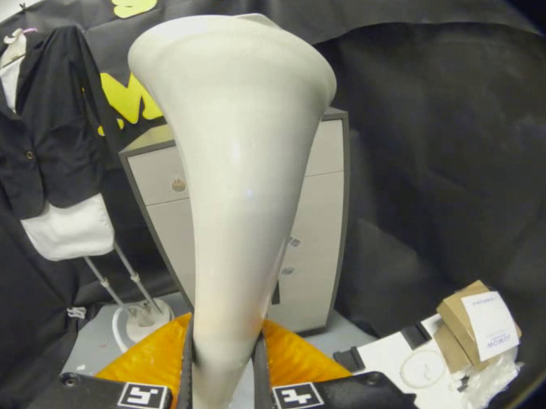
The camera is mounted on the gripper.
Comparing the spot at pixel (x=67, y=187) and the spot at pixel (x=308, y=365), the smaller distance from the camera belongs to the spot at pixel (x=308, y=365).
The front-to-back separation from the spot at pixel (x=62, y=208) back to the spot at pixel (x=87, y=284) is 0.256 m.
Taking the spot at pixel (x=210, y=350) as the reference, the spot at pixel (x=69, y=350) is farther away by 0.262 m.
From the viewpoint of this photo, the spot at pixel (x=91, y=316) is 0.463 m away.
